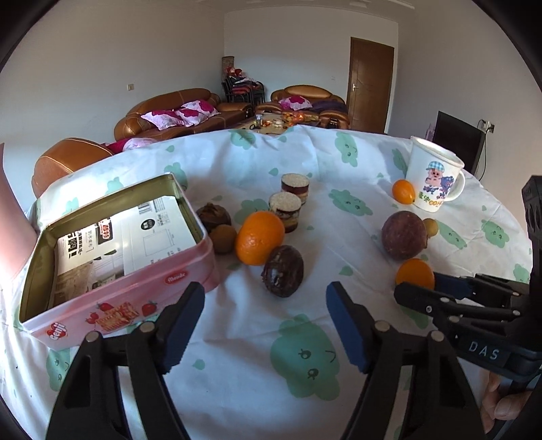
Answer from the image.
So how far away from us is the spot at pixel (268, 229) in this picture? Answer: 166 millimetres
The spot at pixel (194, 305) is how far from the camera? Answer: 92 millimetres
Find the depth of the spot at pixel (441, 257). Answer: 181 millimetres
